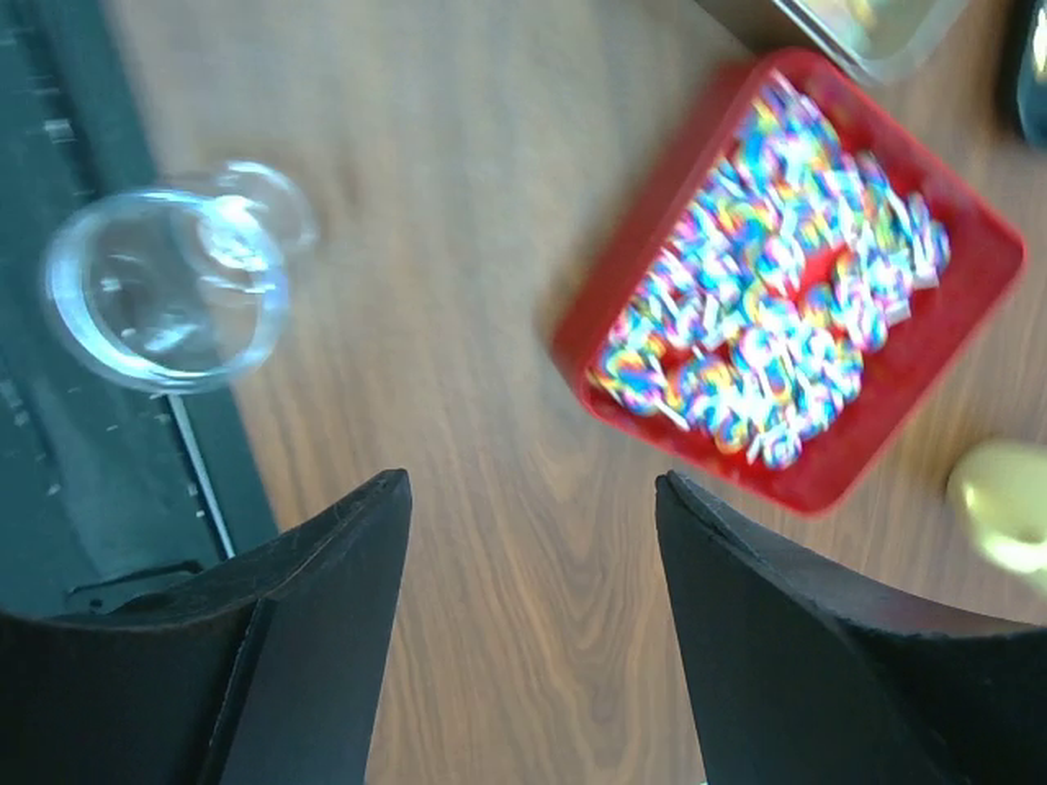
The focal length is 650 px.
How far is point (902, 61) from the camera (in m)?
0.270
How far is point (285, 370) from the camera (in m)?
0.330
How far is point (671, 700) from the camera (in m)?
0.502
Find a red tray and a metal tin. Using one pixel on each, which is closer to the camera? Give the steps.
Red tray: at (987, 265), depth ≈ 34.4 cm
Metal tin: at (877, 40), depth ≈ 29.3 cm
Comparison: 29.3 < 34.4
Closer: metal tin
